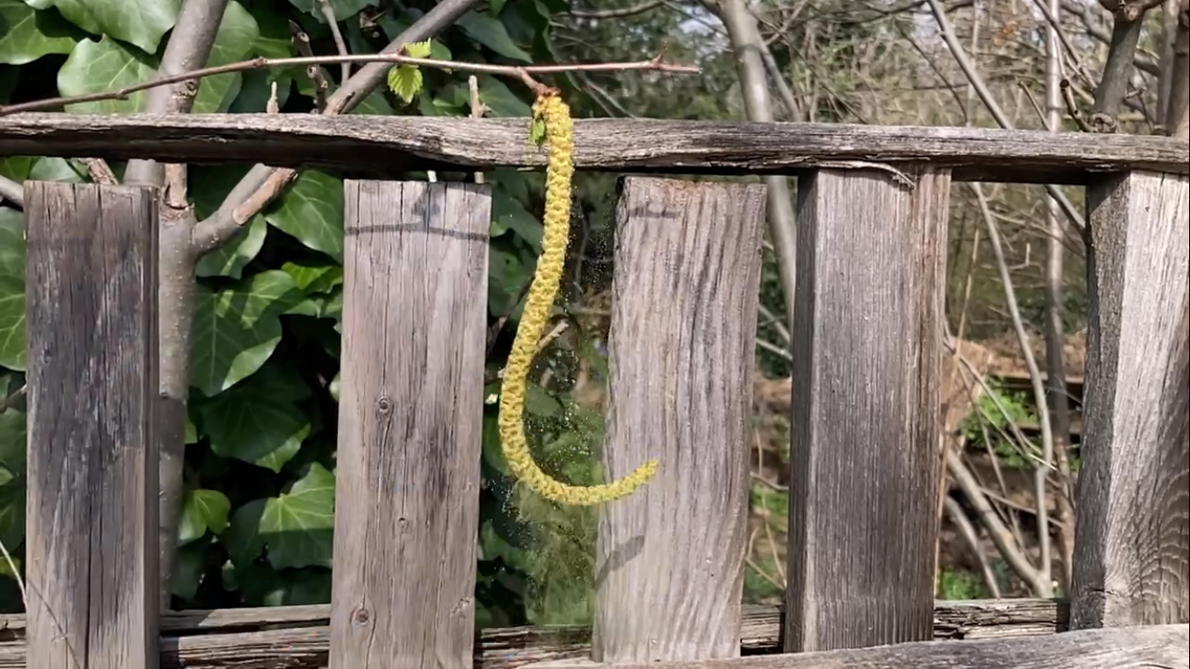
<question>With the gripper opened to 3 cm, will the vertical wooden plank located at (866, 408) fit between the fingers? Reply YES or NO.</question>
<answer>NO</answer>
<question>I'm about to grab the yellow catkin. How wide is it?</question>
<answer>0.8 cm</answer>
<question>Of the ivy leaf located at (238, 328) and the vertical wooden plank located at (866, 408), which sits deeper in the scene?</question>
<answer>The ivy leaf</answer>
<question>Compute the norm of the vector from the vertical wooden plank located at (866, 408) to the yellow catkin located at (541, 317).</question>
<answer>11.7 cm</answer>
